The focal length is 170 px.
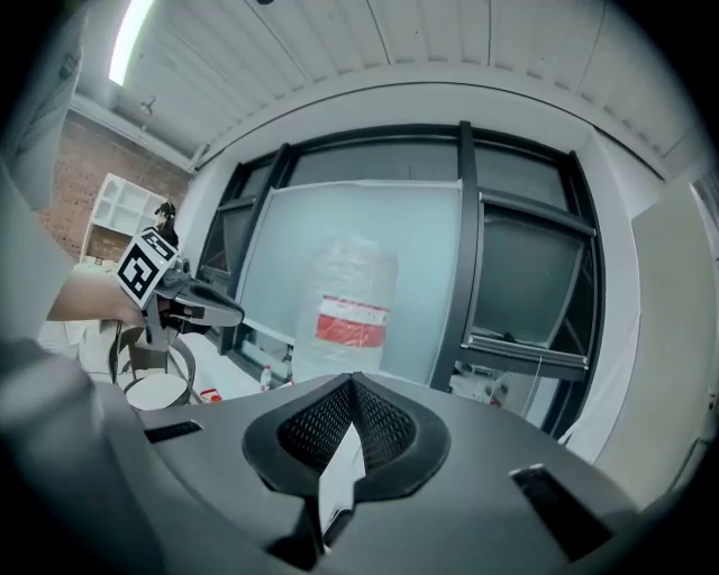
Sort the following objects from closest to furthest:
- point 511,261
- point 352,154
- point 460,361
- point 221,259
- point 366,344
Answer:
1. point 366,344
2. point 460,361
3. point 511,261
4. point 352,154
5. point 221,259

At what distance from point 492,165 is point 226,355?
2.65 m

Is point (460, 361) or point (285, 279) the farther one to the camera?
point (285, 279)

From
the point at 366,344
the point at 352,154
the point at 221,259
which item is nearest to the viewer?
the point at 366,344

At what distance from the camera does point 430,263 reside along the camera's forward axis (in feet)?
2.91

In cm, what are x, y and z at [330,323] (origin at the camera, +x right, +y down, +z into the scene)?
(-6.1, 7.8, 36.9)

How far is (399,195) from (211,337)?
2121 millimetres

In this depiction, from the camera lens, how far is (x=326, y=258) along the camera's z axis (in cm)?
39.4

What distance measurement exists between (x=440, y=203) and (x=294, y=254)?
103.7 cm

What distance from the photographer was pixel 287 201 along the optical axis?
131.2 centimetres

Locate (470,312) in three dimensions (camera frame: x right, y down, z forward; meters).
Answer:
(0.522, 0.113, 0.710)

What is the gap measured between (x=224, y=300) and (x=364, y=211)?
3.307 feet

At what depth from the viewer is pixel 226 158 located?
1503 millimetres

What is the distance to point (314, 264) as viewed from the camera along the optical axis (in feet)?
1.36

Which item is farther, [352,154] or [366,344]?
[352,154]

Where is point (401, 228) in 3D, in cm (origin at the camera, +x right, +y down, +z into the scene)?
(25.6, -35.7, 96.2)

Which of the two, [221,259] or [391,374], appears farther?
[221,259]

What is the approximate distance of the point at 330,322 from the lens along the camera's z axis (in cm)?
36.9

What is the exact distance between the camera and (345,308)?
36.8cm

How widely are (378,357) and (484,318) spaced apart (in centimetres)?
84.4

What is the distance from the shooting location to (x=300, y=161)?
1.45m

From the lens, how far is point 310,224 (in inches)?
46.59

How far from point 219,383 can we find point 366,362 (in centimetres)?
121.3
